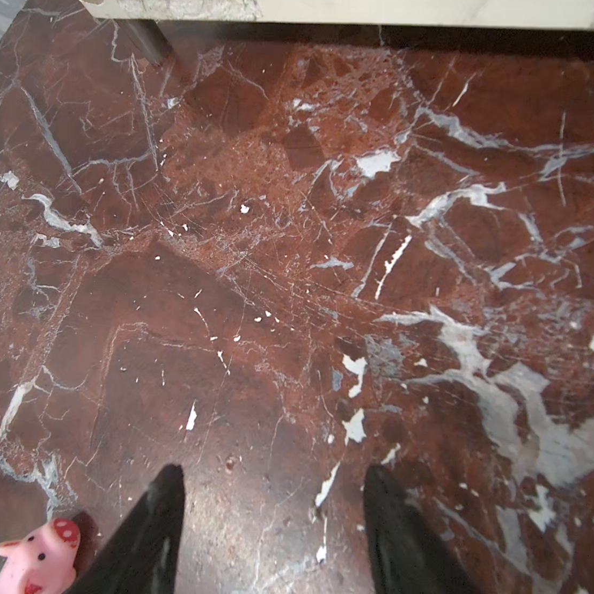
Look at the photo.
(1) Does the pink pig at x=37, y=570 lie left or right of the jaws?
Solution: left
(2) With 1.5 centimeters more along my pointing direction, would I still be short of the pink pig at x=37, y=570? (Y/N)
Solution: Y
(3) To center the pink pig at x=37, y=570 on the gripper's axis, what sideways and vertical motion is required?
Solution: left 10.6 centimeters, then down 10.3 centimeters
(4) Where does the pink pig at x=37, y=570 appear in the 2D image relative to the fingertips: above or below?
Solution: below
